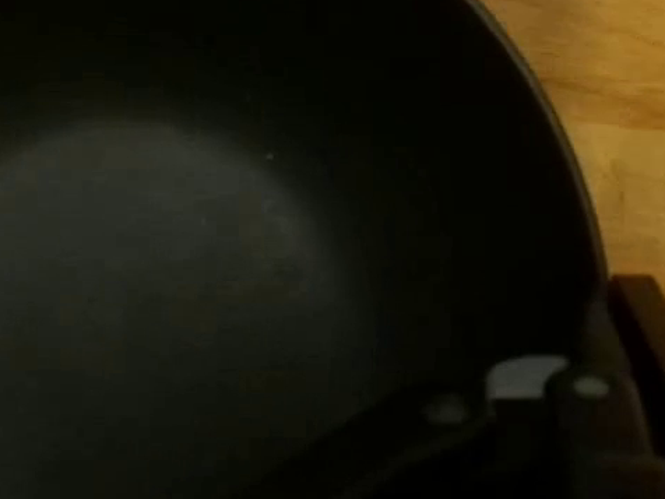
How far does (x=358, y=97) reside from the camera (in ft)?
0.645

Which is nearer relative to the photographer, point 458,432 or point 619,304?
point 458,432

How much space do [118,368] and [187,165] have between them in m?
0.043

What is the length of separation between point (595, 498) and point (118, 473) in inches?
5.31

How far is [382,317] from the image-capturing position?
21.1 centimetres

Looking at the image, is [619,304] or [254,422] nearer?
[619,304]

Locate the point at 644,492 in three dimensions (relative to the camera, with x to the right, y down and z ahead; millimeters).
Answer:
(30, 23, 97)

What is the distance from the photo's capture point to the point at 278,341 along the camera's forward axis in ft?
0.708

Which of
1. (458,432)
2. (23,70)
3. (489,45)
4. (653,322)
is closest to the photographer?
(458,432)

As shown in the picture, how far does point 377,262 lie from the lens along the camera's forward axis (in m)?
0.210

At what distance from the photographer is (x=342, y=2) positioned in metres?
0.179

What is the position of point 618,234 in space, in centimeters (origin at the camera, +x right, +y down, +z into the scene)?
(7.5, -0.4, 26.3)

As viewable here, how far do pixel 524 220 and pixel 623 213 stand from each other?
0.304ft

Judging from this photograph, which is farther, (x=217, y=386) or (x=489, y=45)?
(x=217, y=386)

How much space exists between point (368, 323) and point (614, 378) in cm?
8.9

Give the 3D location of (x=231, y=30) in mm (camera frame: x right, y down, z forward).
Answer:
(-19, -41, 192)

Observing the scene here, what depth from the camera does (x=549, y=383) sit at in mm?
126

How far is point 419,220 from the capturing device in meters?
0.202

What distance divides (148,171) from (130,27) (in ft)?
0.105

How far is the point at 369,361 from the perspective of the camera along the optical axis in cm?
21.3

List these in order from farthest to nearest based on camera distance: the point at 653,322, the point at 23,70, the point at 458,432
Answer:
1. the point at 23,70
2. the point at 653,322
3. the point at 458,432

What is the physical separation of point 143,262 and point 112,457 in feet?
0.129

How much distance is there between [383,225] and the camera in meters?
0.208
